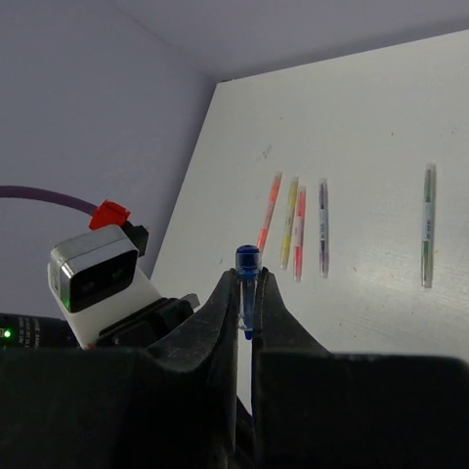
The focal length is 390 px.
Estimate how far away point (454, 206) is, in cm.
44.5
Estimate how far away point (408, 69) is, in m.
0.542
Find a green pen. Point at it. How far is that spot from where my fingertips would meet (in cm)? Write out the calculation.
Where the fingertips would meet: at (250, 280), depth: about 14.9 cm
Green pen: at (430, 170), depth: about 47.8 cm
Ahead = object depth - fingertip depth = 47.8 - 14.9 = 32.9 cm
Right of the fingertips: about 21.3 cm
Down from the fingertips: about -9.6 cm
Straight-line distance = sqrt(ahead^2 + right^2 + down^2) = sqrt(32.9^2 + 21.3^2 + (-9.6)^2) = 40.4 cm
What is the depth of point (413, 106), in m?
0.520
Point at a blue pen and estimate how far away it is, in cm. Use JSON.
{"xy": [248, 254], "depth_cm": 13.6}
